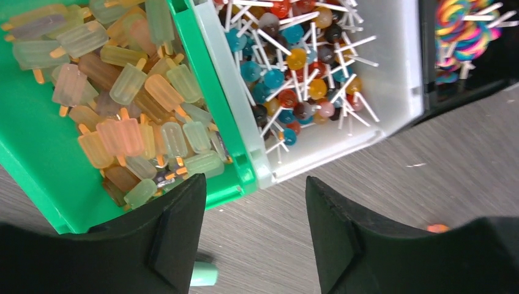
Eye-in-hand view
fingertips to the green tray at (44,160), forward component along the approach axis only? In cm, please. Leave out the unit.
0.9
So is the green tray left of the fingers, or right of them?
left
